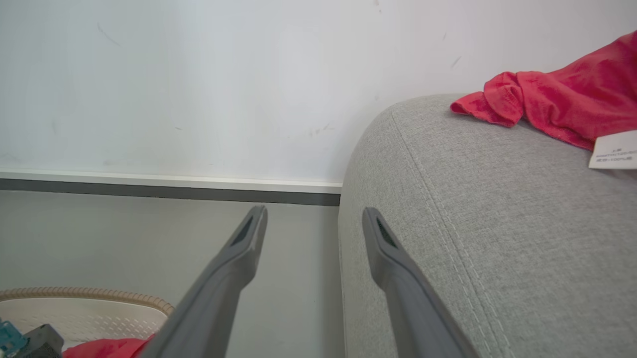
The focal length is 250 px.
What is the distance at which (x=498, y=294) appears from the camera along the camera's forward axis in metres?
0.118

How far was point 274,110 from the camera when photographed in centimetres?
46.3

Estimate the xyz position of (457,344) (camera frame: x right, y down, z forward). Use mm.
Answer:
(33, 34, 55)

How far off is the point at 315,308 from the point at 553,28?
613mm

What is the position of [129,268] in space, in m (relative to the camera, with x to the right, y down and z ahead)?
(-0.373, 0.139, 0.464)

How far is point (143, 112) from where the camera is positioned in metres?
0.468

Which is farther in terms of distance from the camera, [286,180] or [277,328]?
[286,180]

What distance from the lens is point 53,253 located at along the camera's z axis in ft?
1.551

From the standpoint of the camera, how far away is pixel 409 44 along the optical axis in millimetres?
385

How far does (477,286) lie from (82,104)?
2.246 ft

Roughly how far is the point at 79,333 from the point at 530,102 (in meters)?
0.590

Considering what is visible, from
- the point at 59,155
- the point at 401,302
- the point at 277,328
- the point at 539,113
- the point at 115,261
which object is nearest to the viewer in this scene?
the point at 401,302

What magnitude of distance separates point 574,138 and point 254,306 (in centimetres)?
46.9

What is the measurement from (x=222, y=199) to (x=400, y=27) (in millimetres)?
520

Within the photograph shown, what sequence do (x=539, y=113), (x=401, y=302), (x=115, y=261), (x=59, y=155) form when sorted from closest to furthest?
(x=401, y=302)
(x=539, y=113)
(x=115, y=261)
(x=59, y=155)

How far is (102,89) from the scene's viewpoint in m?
0.437

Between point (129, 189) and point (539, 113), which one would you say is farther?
point (129, 189)

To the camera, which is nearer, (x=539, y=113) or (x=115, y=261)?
(x=539, y=113)

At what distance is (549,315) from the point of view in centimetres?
10.3

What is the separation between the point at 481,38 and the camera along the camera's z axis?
375 mm

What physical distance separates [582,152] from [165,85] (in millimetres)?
571

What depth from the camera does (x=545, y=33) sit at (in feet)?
1.195

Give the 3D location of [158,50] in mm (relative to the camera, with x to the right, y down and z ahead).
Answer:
(-270, -249, 395)
